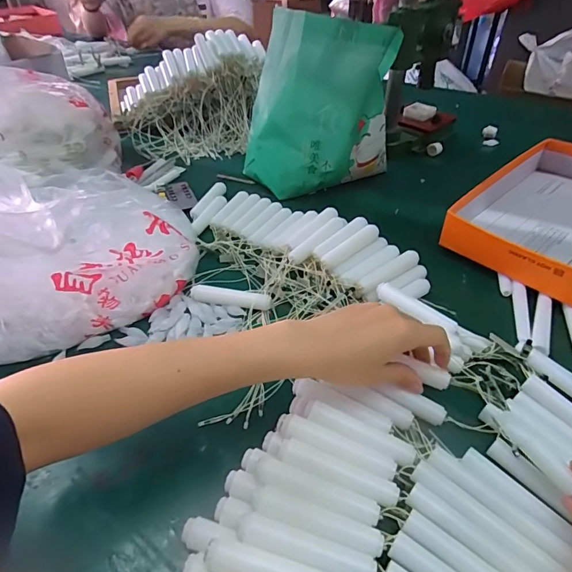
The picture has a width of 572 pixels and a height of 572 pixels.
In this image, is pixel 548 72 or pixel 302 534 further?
pixel 548 72

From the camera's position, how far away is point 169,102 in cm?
87.6

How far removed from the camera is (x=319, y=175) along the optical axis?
0.65 m

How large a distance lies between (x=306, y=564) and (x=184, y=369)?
0.476 feet

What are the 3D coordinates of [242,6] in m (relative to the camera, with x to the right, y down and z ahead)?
(-0.137, -0.884, 1.365)

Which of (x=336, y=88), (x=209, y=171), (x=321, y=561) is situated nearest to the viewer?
(x=321, y=561)

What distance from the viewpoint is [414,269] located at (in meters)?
0.51

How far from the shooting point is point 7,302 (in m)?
0.45

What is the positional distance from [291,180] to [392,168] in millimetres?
201

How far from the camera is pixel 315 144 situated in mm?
621

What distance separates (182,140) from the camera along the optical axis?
857mm

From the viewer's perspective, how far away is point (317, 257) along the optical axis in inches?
19.59

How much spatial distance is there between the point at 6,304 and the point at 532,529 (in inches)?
19.69

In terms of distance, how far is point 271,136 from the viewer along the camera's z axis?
25.70 inches

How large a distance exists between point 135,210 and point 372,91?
1.105ft

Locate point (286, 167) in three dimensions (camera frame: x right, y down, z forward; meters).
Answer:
(0.002, -0.182, 0.660)

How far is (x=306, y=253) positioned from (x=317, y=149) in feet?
0.65

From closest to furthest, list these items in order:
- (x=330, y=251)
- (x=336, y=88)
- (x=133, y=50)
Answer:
(x=330, y=251), (x=336, y=88), (x=133, y=50)

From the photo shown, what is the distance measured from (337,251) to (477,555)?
314 millimetres

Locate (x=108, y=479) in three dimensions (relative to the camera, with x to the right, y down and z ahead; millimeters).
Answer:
(-140, 152, 343)

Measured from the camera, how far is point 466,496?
0.995 ft

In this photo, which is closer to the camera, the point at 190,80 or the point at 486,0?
the point at 190,80

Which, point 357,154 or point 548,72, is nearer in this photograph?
point 357,154
